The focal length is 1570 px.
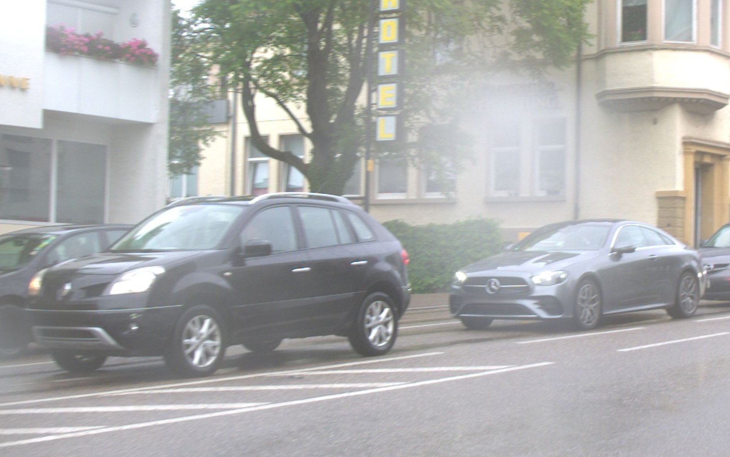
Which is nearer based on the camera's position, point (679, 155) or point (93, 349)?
point (93, 349)

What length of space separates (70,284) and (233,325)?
153 cm

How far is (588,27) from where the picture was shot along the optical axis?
3475 centimetres

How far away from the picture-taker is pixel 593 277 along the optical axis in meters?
19.8

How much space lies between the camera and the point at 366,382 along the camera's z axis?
13400 mm

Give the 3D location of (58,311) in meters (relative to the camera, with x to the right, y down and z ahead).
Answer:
(-2.76, 0.74, 14.05)

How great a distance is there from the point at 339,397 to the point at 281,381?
51.2 inches

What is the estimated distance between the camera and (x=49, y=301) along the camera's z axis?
1418cm

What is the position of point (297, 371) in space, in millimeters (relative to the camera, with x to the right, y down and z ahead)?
(-619, 1296, 14345)

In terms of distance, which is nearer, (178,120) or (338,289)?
(338,289)

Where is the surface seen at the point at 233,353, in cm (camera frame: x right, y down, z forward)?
(-121, 115, 1447)

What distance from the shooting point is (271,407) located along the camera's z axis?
1162 cm

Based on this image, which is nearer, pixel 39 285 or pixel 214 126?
pixel 39 285

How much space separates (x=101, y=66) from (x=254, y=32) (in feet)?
11.0

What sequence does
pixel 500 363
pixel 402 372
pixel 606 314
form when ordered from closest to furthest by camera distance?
pixel 402 372, pixel 500 363, pixel 606 314

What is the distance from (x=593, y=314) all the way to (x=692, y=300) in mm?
2640

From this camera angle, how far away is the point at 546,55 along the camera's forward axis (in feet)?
124

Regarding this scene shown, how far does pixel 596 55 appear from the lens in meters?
39.9

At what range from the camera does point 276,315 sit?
14.8m

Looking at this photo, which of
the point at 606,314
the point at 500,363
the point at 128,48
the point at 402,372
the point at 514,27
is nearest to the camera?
the point at 402,372

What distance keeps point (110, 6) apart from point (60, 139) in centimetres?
349

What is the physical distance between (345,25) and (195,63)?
18.2 feet

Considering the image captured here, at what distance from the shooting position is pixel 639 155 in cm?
3906
